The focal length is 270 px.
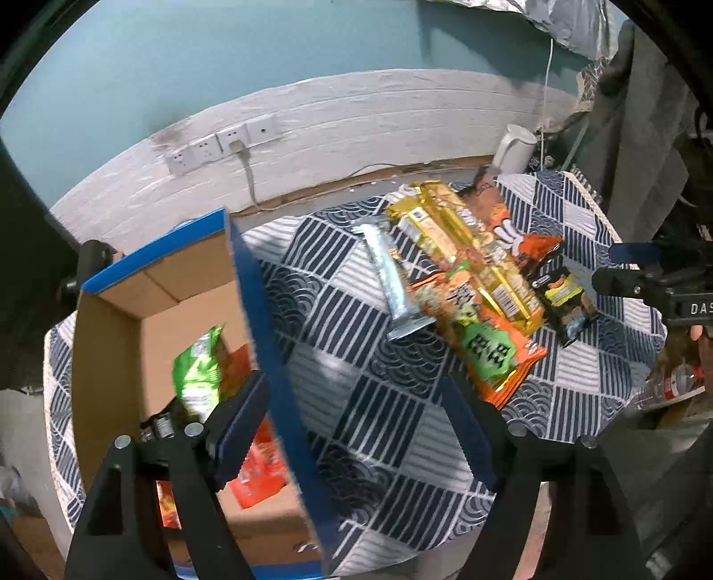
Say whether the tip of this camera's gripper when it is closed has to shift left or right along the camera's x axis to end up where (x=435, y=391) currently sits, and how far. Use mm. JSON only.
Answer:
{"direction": "right", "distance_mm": 82}

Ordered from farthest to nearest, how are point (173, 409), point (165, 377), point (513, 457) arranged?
point (165, 377)
point (173, 409)
point (513, 457)

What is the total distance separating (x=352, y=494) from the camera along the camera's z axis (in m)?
0.211

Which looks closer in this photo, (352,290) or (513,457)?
(513,457)

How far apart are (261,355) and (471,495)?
23.2cm

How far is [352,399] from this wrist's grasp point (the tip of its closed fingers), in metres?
0.130

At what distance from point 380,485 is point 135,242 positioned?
106.6 cm

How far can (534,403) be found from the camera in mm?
246

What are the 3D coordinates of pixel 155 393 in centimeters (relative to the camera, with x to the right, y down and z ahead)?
(-24.9, 11.6, 26.1)

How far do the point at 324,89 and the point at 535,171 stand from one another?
887 mm

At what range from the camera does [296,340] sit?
282 millimetres

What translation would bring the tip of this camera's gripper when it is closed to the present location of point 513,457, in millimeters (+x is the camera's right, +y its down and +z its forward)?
(46, 11, -70)

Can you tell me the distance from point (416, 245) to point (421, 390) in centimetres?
18.1

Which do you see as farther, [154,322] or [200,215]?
[200,215]

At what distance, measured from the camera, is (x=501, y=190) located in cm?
37.6

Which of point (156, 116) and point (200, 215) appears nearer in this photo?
point (156, 116)

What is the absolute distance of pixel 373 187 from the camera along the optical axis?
91.1 cm

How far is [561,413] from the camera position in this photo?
9.04 inches

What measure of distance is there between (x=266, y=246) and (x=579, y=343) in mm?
447

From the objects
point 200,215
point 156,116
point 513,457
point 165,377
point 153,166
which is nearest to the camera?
point 513,457

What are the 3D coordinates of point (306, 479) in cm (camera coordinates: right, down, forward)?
(-3.3, 12.4, 15.9)

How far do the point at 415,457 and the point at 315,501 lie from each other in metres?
0.110

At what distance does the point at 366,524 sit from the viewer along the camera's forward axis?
0.642 feet

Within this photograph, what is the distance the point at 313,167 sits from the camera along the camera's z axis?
2.643 ft

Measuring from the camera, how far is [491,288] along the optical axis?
0.860ft

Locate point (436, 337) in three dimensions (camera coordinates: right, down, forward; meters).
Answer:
(0.090, 0.040, 0.290)

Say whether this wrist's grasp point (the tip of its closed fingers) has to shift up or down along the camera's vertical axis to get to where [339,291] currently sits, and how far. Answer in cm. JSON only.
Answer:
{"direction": "up", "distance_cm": 4.5}
